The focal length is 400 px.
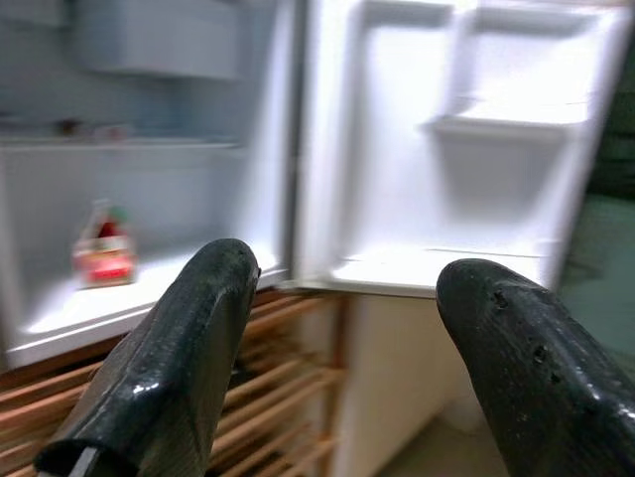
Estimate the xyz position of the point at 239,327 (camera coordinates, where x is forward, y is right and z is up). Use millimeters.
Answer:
(86, -17, -20)

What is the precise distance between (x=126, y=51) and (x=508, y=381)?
1.871 ft

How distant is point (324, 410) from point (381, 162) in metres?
0.53

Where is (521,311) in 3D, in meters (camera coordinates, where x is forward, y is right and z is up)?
(0.068, 0.035, -0.013)

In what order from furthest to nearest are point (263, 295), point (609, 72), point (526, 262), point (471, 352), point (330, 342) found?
point (330, 342) > point (263, 295) > point (526, 262) > point (609, 72) > point (471, 352)

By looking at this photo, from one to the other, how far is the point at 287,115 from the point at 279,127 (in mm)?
23

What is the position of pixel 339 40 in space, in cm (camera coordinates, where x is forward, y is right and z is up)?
(49.7, 2.7, 23.9)

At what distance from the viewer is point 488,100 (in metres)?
0.49

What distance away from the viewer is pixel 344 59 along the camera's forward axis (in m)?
0.50

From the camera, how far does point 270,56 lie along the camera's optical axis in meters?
0.57

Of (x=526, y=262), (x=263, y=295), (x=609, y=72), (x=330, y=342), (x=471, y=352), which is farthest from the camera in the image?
(x=330, y=342)

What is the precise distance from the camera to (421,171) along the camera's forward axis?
545 millimetres

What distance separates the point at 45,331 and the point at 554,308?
50.6 cm

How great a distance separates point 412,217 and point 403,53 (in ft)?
0.70

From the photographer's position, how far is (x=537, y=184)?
522 millimetres

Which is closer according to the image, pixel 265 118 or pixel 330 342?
pixel 265 118

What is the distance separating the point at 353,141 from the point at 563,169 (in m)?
0.27

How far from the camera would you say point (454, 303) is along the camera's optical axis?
92 mm

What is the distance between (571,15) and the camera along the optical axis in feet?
1.50

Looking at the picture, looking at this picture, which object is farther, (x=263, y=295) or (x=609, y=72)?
(x=263, y=295)

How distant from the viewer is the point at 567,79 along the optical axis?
18.70 inches

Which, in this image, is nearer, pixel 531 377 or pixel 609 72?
pixel 531 377

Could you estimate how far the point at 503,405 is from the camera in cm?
7.3
